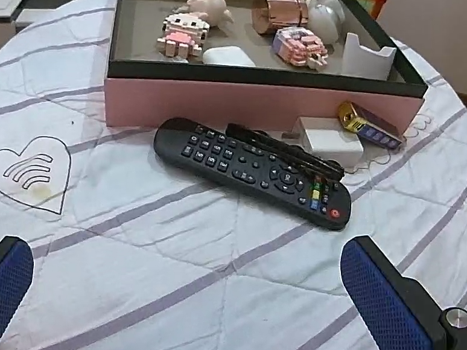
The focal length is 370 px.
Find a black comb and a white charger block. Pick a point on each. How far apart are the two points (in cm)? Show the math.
Black comb: pixel (283, 149), depth: about 27.1 cm
White charger block: pixel (332, 144), depth: about 27.8 cm
Gap in the image plane: about 4.3 cm
Depth gap = 27.8 - 27.1 = 0.7 cm
Distance = sqrt(gap in the image plane^2 + depth gap^2) = sqrt(4.3^2 + 0.7^2) = 4.4 cm
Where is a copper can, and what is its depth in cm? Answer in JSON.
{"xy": [277, 13], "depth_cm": 38.4}
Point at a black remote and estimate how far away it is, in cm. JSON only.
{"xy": [250, 171], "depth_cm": 25.7}
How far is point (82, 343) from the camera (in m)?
0.170
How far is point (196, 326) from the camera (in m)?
0.185
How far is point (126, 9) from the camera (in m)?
0.413
